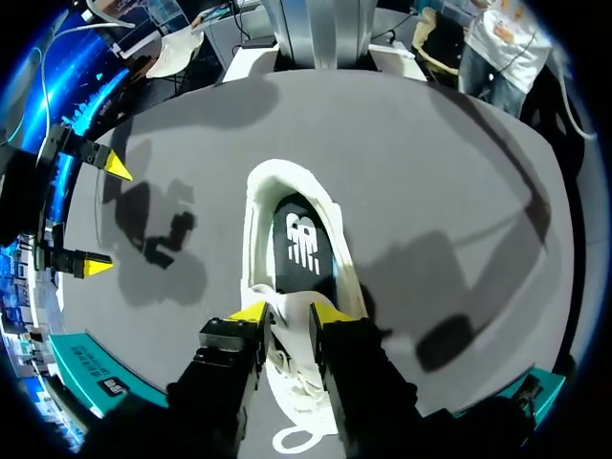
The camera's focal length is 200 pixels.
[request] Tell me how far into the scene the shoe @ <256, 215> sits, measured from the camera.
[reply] About 6.3 inches from the camera.
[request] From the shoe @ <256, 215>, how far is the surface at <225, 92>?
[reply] Roughly 12.3 inches.
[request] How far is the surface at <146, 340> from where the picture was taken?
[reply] The camera is 9.1 inches from the surface at <146, 340>.
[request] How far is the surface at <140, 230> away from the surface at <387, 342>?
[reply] I get 16.1 inches.
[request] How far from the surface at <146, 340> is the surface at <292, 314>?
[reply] Roughly 12.2 inches in a straight line.
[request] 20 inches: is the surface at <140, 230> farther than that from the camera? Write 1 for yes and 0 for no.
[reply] 0
